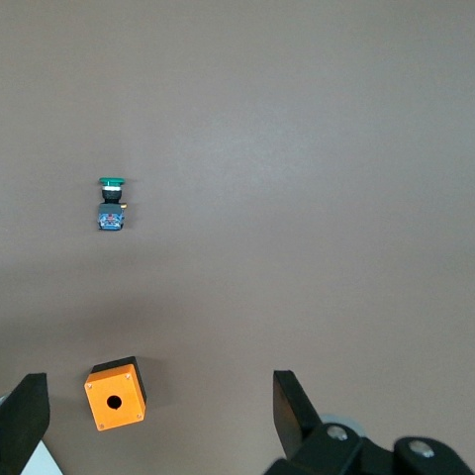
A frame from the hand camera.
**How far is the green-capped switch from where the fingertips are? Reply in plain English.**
approx 43.3 cm

